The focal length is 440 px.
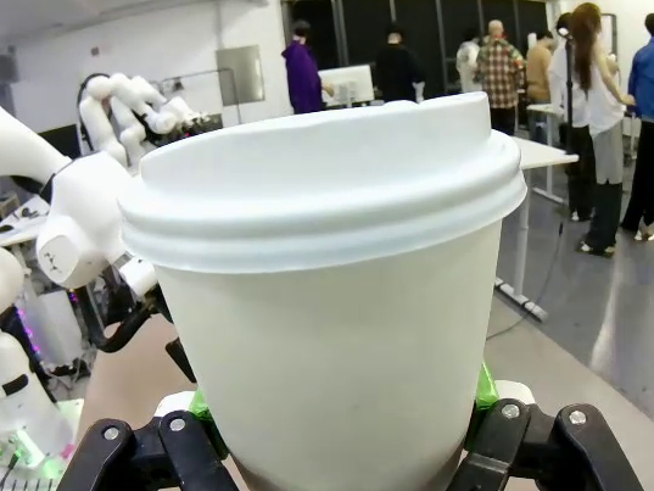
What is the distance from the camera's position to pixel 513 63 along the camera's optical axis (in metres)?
3.931

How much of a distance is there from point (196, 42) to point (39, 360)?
16.372 ft

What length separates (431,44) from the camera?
6.171 metres

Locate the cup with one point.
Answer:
(333, 338)

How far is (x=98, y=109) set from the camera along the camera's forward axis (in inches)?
73.70

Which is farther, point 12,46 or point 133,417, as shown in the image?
point 12,46

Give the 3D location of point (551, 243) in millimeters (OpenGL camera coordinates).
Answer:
(1637, 12, -2963)

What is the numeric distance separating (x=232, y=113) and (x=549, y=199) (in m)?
4.326

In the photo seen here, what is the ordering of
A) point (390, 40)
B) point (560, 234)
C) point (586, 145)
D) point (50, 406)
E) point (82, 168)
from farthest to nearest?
point (390, 40) > point (560, 234) > point (586, 145) > point (50, 406) > point (82, 168)

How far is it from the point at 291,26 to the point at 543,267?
4886 mm

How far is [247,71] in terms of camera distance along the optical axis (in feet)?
19.172

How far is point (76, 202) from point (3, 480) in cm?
59.3

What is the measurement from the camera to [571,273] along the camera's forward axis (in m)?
2.533

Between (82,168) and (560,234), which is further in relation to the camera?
(560,234)

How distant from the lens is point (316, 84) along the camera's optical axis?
4079mm

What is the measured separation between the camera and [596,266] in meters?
2.548

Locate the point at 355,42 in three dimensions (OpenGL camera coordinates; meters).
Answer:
(0.415, 2.953, -5.988)

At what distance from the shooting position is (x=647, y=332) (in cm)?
186.1
